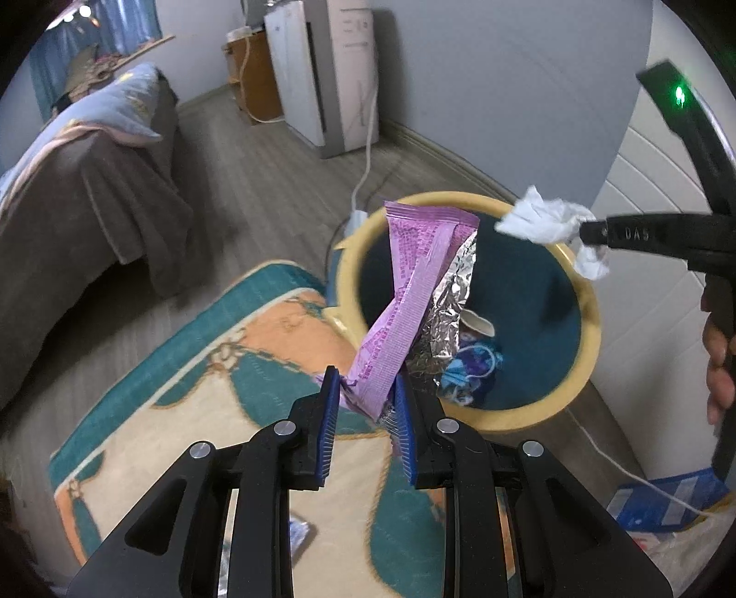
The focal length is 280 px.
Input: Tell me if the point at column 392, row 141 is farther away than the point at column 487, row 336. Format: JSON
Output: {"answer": true}
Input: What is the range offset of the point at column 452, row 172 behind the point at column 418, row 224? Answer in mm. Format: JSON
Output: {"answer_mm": 612}
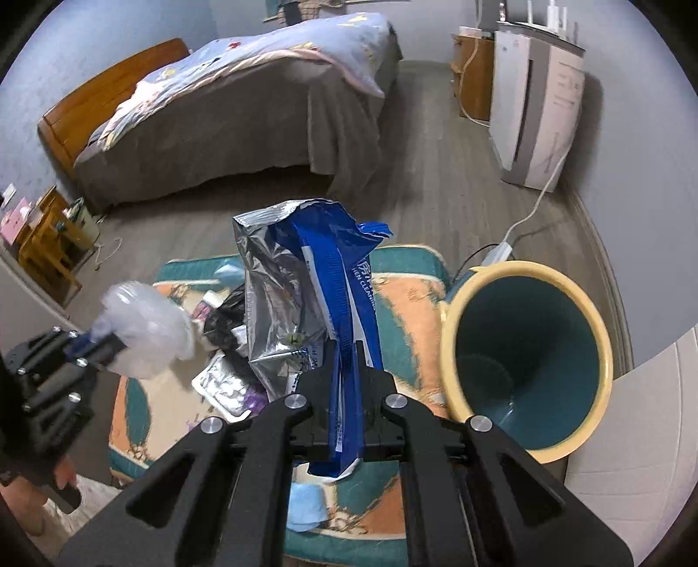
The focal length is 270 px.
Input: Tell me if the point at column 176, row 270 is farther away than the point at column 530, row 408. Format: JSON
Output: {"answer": true}
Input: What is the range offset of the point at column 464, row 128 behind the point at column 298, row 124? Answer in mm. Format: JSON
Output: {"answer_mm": 468}
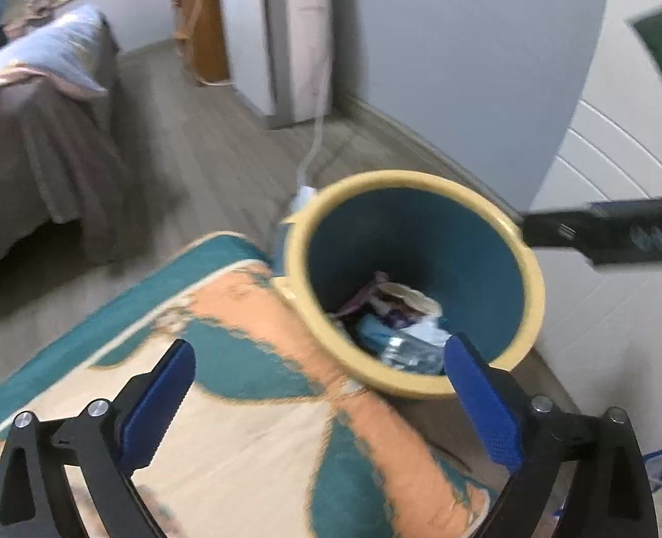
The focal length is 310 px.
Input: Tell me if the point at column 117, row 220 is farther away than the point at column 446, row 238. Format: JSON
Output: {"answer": true}
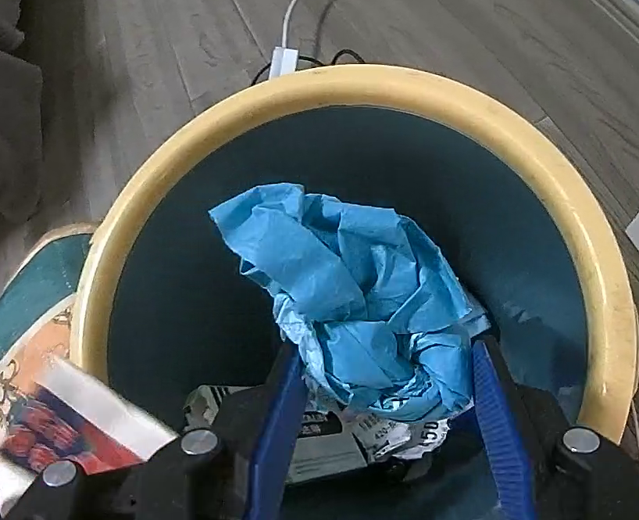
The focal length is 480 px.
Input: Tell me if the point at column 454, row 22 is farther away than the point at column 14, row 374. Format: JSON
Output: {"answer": true}
